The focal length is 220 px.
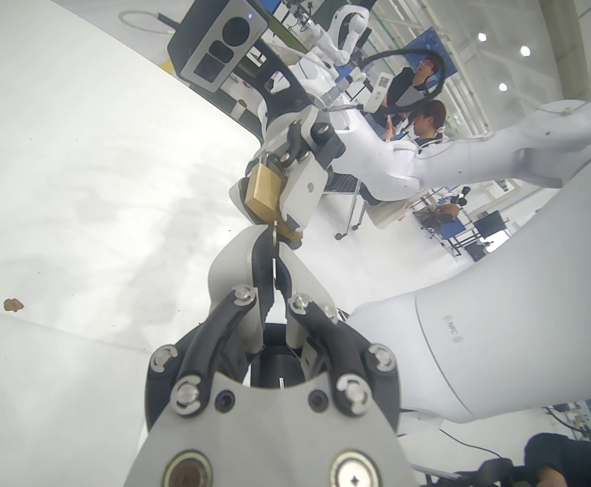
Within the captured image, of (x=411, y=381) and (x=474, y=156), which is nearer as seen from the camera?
(x=411, y=381)

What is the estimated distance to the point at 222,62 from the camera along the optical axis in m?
0.146

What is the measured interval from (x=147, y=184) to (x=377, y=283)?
2.244 m

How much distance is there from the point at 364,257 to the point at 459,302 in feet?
6.762

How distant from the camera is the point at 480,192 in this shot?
14.081 feet

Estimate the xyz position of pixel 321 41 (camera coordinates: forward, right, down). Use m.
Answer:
(1.717, 0.342, -1.674)

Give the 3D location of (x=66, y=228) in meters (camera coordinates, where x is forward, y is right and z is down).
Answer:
(0.220, -0.225, -0.018)

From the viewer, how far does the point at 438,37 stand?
3.877 metres

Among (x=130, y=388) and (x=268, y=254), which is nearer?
(x=268, y=254)

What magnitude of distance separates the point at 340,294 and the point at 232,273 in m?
1.646

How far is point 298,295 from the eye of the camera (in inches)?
3.74

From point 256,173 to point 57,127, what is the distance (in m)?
0.329

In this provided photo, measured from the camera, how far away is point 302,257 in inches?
61.64

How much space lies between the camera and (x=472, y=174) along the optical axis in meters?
0.415

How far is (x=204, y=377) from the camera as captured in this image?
6.2 centimetres

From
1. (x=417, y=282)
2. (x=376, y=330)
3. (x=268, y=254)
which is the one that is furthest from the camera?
(x=417, y=282)

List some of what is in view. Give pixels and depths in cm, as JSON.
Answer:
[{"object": "key", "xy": [274, 232], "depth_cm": 12.9}]

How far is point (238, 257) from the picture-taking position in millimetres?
107
